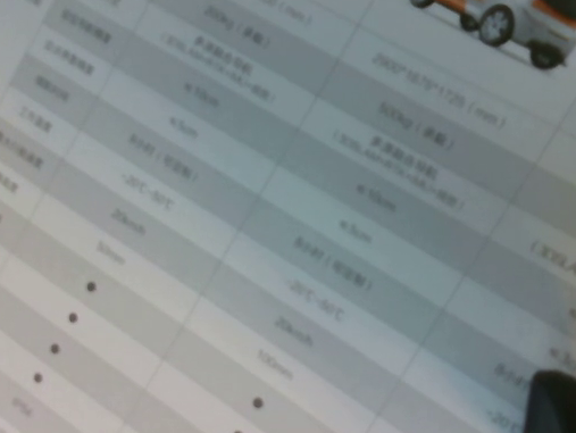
**Estimate how far the spot at pixel (397,116) lies from the spot at pixel (118,263) in the physical scene. Round it.**
3 in.

**Does the camera see the spot at pixel (549,251) from a shorter distance than the spot at pixel (118,263)?
a) No
b) Yes**
b

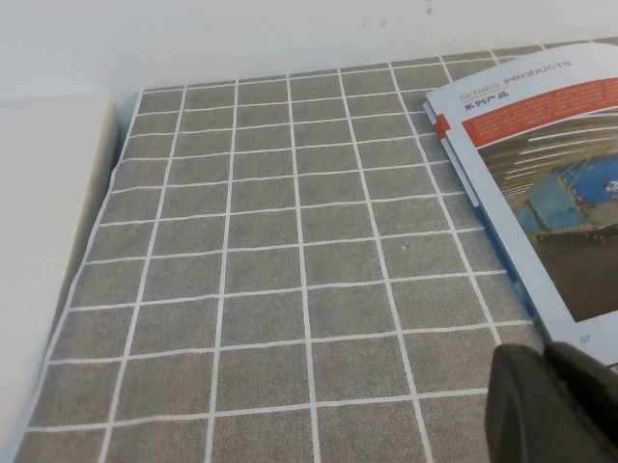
**Estimate how far the spot at pixel (582,60) lies from the spot at pixel (576,153) in the physical scene.
a) 4 in
b) 2 in**
a

**Does the camera see the spot at pixel (410,218) from a shorter distance than the spot at pixel (125,433)?
a) No
b) Yes**
a

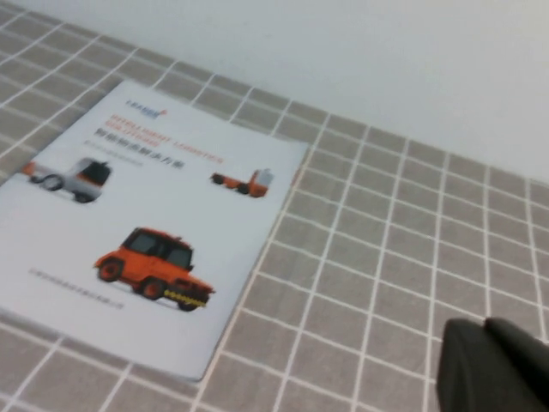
**Estimate how far the spot at pixel (253,144) lies from the spot at pixel (533,185) in the physical scene.
a) 4 in
b) 13 in
c) 24 in
d) 7 in**
b

**Does the camera see the spot at pixel (533,185) from a shorter distance than the spot at pixel (67,282)?
a) No
b) Yes**
a

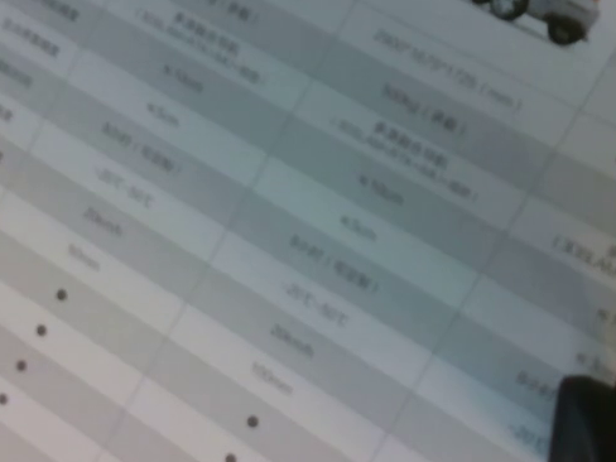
**Estimate how far the spot at pixel (0,434) lies from the spot at pixel (585,133) in the physical scene.
a) 10 in
b) 5 in
c) 1 in
d) 2 in**
b

